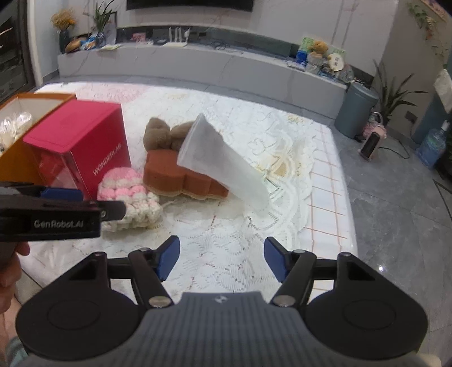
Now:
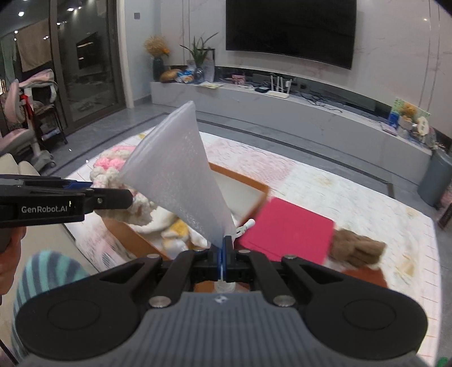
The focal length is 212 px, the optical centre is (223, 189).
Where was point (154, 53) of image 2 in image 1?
[60, 26]
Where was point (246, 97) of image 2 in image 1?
[144, 52]
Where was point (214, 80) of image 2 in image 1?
[116, 42]
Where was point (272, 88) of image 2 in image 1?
[170, 40]
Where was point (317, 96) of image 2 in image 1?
[217, 42]
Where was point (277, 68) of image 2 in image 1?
[176, 20]
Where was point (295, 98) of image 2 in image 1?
[194, 46]
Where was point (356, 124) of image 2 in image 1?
[257, 62]
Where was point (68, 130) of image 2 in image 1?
out of view
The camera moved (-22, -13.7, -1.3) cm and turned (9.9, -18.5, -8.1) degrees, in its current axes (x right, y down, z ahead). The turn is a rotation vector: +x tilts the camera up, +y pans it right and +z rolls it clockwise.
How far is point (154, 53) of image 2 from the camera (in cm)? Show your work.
Same point in image 1: (60, 26)
Lens distortion: too large to triangulate
Estimated depth ≈ 212.3 cm
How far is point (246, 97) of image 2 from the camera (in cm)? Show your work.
Same point in image 1: (144, 52)
Lens distortion: too large to triangulate
Estimated depth ≈ 183.2 cm
